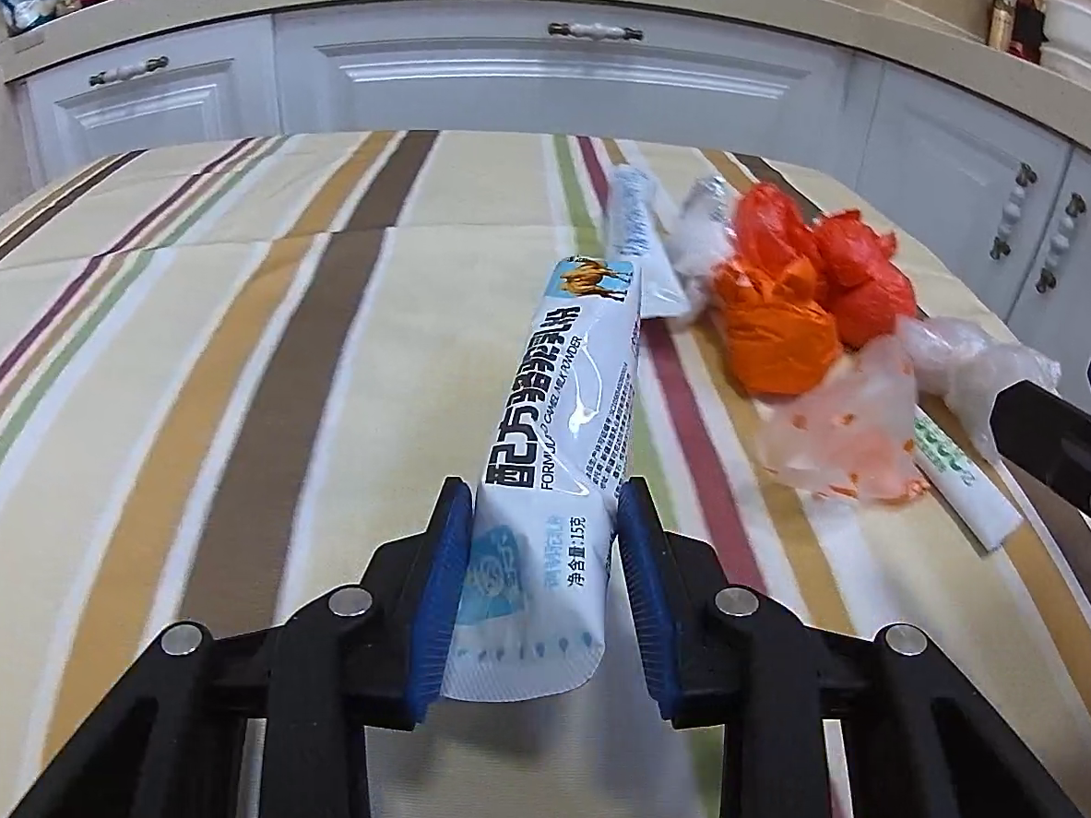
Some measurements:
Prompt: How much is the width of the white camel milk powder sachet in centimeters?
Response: Side to side, the width of the white camel milk powder sachet is about 2.8 cm.

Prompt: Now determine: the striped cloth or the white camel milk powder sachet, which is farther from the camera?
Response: Between the striped cloth and the white camel milk powder sachet, the object deeper in the scene is the striped cloth.

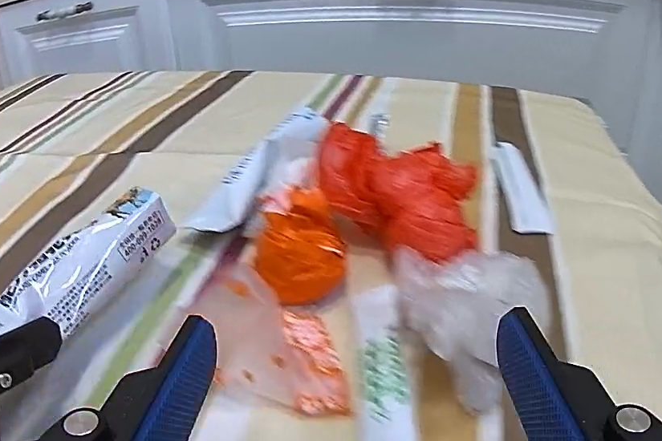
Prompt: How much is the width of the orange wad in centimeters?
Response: Side to side, the width of the orange wad is about 4.1 cm.

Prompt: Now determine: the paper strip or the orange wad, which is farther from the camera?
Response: Between the paper strip and the orange wad, the object deeper in the scene is the paper strip.

